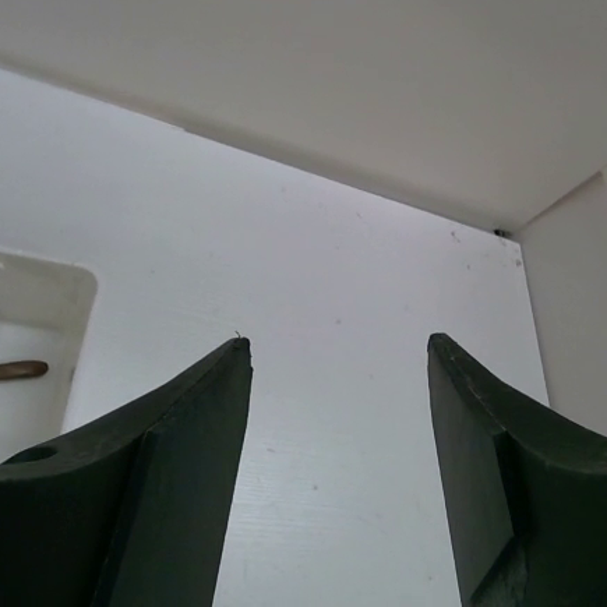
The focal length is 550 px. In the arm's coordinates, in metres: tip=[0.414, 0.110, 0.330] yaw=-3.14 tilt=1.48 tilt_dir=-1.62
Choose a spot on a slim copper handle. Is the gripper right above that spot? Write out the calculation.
Slim copper handle: pixel (23, 369)
Where the gripper would land: (148, 525)
Gap right in the image: about -0.103 m
Gap up in the image: about 0.089 m
Image right, in the arm's axes = (cos(yaw), sin(yaw)) = (cos(-3.14), sin(-3.14)) = (-1.000, -0.002)
Image up, in the arm's axes = (-sin(yaw), cos(yaw)) = (0.002, -1.000)
Move = gap right * image right + gap up * image up = -0.103 * (-1.000, -0.002) + 0.089 * (0.002, -1.000) = (0.103, -0.089) m
Target = tip + move = (0.414, 0.110) + (0.103, -0.089) = (0.517, 0.021) m
Length of the move = sqrt(0.103^2 + (-0.089)^2) = 0.136 m
Lined up (within 0.02 m)? 0.136 >= 0.02, so no
